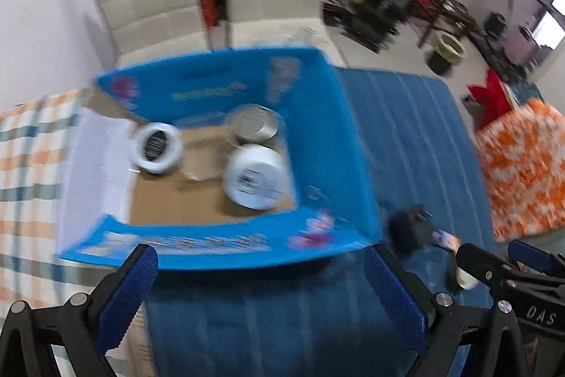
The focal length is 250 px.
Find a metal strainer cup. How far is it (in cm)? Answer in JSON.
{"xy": [254, 124], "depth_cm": 30.6}
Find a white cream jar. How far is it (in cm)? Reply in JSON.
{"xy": [256, 182], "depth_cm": 28.4}
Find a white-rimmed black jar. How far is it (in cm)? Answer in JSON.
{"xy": [156, 147], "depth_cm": 33.0}
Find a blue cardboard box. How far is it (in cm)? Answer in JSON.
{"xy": [340, 147], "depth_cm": 26.1}
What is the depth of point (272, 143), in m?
0.31
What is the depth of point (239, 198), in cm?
29.4
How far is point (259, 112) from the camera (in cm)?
31.2
